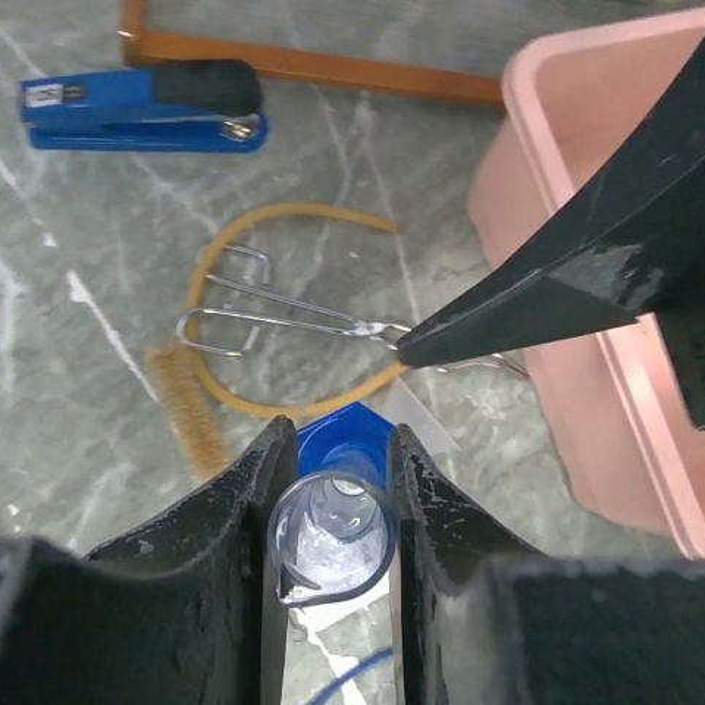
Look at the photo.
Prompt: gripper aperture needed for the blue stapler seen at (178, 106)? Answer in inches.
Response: Looks like 2.1 inches.

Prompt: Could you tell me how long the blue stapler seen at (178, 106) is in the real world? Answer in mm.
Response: It comes to about 143 millimetres.

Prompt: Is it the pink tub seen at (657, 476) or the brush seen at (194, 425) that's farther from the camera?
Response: That's the brush.

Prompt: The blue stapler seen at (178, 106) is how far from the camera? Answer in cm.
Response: The blue stapler seen at (178, 106) sits about 38.3 centimetres away.

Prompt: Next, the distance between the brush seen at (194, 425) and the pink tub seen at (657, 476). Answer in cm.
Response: Best guess: 26.5 centimetres.

